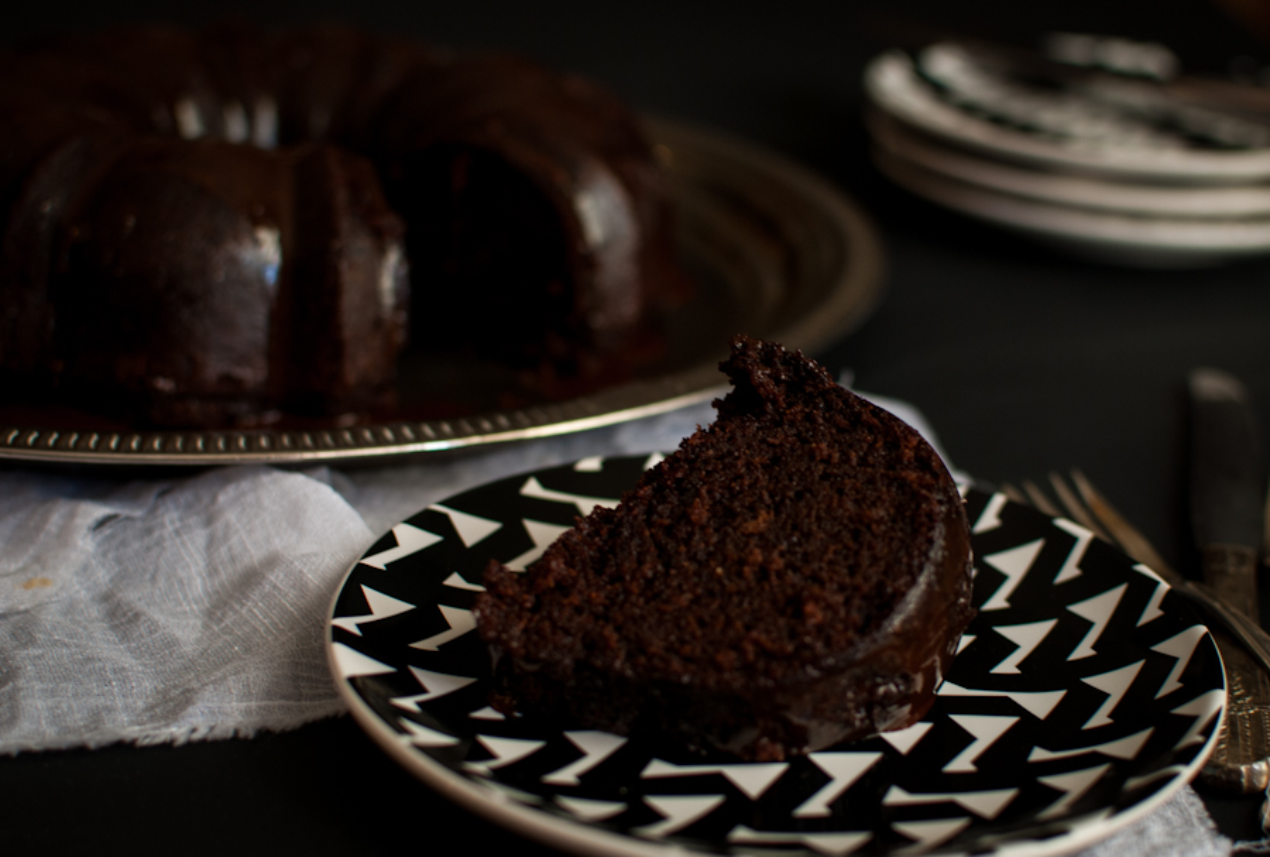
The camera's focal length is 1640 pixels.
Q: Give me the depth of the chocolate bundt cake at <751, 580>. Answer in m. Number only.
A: 0.341
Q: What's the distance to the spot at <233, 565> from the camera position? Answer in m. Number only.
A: 0.390
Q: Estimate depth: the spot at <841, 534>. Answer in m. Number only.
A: 0.346
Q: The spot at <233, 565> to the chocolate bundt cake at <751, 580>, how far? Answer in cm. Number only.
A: 13.0
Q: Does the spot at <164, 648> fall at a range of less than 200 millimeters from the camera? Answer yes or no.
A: No.
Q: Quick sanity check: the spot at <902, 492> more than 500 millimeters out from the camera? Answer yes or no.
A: No.
